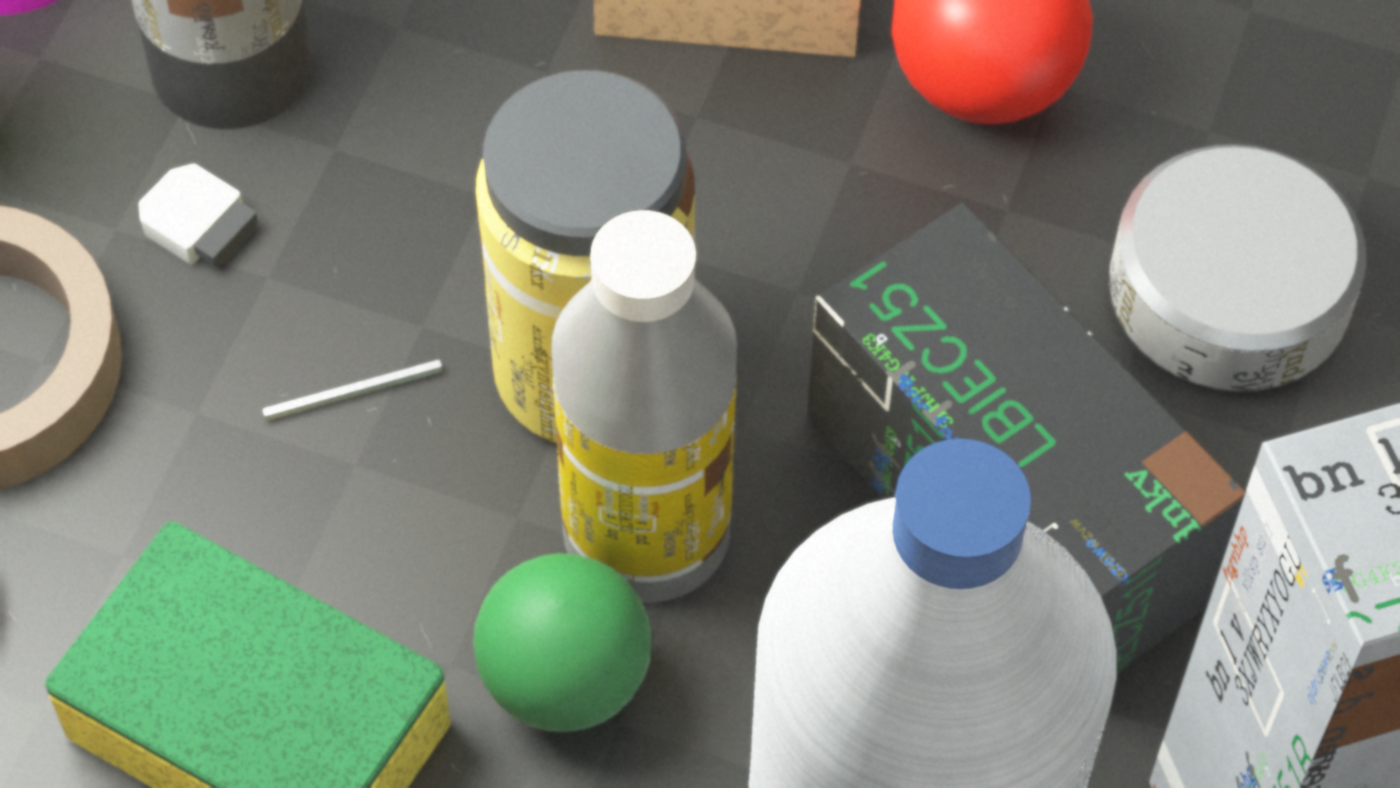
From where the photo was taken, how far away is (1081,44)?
108.4cm

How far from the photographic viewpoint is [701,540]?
0.993 metres

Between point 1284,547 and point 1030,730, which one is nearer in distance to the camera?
point 1030,730

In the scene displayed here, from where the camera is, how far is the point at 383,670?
960 millimetres

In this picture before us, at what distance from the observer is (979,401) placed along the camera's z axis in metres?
0.969

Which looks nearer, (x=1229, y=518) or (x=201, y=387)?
(x=1229, y=518)

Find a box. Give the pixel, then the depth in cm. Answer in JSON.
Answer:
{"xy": [1033, 399], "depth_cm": 96.9}

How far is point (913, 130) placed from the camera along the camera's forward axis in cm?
111.7

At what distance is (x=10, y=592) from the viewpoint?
3.336 ft

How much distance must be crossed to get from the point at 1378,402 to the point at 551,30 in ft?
1.086

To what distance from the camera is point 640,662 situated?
96.6cm

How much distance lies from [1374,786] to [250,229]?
44.8 centimetres

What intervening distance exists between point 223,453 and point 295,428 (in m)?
0.026

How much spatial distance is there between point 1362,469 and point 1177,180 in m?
0.287

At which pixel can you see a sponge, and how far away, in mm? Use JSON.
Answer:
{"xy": [242, 681], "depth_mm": 957}

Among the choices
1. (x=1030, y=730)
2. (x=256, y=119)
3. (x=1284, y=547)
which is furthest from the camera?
(x=256, y=119)

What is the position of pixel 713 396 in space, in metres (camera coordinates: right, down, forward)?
(0.004, 0.001, 0.922)

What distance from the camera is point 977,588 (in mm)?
690

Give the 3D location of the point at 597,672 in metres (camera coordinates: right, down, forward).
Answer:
(-0.032, 0.087, 0.953)
